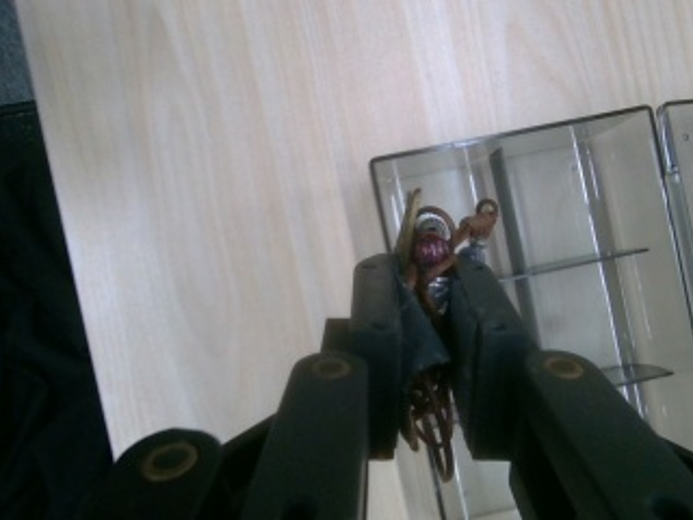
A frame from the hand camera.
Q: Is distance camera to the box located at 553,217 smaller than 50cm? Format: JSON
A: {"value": true}
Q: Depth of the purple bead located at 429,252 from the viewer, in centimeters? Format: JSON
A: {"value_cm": 9.8}
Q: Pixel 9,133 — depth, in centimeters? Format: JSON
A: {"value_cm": 36.7}
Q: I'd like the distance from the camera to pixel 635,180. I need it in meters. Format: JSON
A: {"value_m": 0.236}
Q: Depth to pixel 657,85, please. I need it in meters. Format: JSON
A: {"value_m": 0.234}
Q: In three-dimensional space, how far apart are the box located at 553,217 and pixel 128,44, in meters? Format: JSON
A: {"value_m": 0.231}
